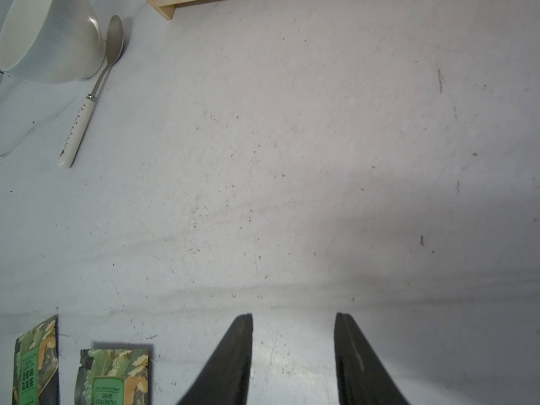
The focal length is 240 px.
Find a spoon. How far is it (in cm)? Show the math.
Pixel: (115, 31)
Edges: (66, 168), (121, 21)
Size in the image = √((121 − 66)² + (168 − 21)²) = 157 px
Actual size ≈ 17.3 cm
Distance from the camera = focal length × actual size / size in the image = 240 × 17.3 / 157 = 26.4 cm
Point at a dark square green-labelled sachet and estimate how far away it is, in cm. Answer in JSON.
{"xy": [35, 373], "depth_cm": 23.0}
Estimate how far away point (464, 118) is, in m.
0.131
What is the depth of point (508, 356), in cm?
10.5
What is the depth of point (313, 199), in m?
0.156
